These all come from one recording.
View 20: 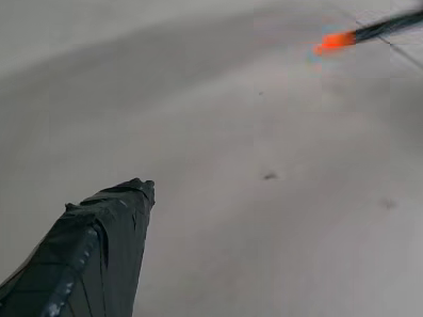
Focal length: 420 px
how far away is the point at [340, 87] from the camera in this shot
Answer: 32.7 cm.
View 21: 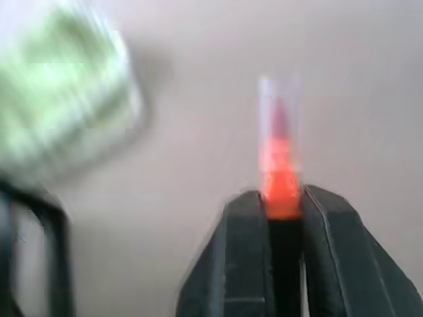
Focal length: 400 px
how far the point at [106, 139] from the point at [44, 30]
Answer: 13.4 cm.
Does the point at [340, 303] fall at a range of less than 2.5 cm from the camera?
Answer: No.
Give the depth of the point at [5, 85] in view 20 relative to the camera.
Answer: 28.2 cm.
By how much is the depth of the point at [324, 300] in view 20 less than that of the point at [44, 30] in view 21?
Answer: 13.7 cm.
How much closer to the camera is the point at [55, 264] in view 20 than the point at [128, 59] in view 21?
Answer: 24.5 cm.
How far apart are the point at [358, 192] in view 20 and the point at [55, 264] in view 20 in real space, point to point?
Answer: 22.2 cm.
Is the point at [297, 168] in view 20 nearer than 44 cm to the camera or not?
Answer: Yes.
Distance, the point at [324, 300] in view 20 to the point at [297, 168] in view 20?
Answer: 8.7 cm.
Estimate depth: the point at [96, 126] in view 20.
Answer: 26.7 cm.
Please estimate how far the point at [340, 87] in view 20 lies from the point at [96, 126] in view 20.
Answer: 18.7 cm.
